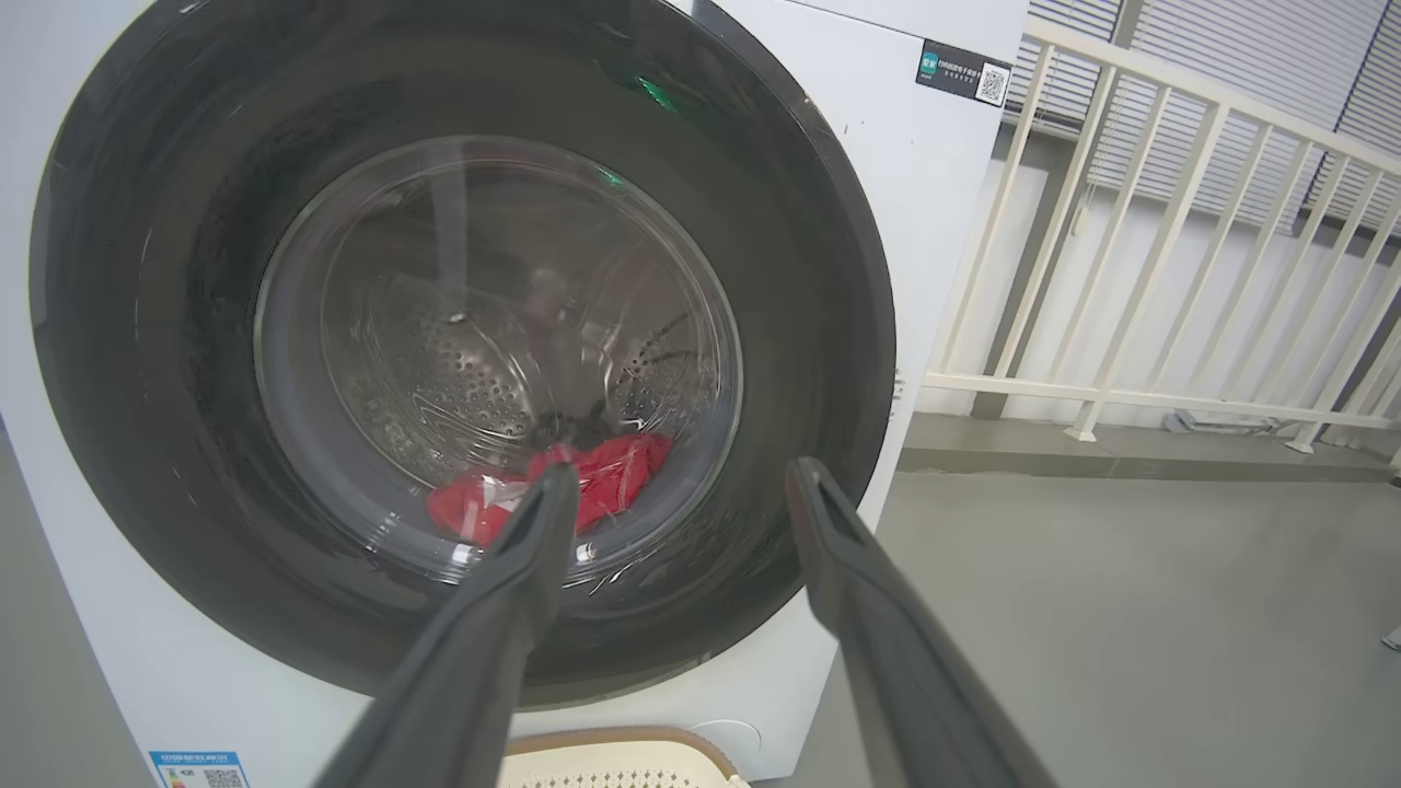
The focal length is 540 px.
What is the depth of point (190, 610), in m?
0.342
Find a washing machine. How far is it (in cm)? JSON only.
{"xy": [309, 370], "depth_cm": 34.1}
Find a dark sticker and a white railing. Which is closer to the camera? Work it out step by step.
Dark sticker: at (956, 72), depth ≈ 31.9 cm
White railing: at (1276, 397), depth ≈ 148.7 cm
Depths: 31.9 < 148.7
Answer: dark sticker
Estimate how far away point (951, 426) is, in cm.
143.2
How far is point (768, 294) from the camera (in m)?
0.317
